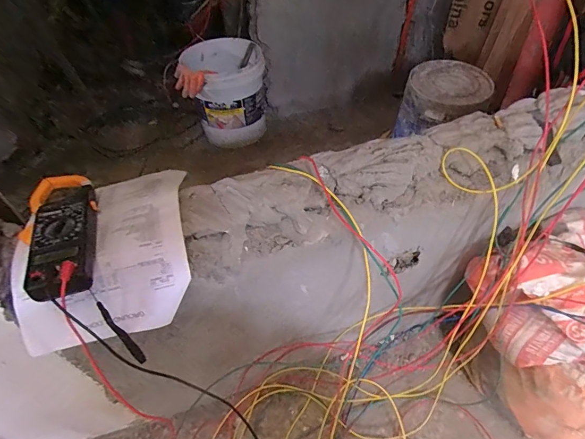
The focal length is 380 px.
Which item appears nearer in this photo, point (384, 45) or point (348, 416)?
point (348, 416)

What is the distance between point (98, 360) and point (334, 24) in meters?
1.39

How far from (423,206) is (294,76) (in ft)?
3.63

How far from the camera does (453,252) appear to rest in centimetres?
75.0

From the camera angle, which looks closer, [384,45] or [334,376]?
[334,376]

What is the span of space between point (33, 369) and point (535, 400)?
2.825 ft

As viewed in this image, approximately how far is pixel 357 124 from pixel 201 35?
753 mm

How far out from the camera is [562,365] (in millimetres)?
641

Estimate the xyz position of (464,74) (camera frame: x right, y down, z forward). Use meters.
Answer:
(0.524, -0.440, 1.142)

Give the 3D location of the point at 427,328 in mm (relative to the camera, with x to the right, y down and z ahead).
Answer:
(337, 272, 939)

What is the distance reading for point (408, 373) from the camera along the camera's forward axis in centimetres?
84.6

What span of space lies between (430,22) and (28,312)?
1.58 m

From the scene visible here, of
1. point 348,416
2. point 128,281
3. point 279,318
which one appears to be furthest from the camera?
point 348,416

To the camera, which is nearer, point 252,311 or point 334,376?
point 252,311

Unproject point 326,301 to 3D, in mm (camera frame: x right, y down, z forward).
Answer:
(66, 157, 732)

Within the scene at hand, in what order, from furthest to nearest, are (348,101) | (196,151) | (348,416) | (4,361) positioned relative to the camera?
(348,101) → (196,151) → (348,416) → (4,361)

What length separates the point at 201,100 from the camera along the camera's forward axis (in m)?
1.30

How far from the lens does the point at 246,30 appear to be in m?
1.42

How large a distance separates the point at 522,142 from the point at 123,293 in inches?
26.72

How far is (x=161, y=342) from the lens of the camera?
25.55 inches

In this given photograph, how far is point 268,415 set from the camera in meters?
0.85

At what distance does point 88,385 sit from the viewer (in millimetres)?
677

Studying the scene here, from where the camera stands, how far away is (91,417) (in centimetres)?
76.4
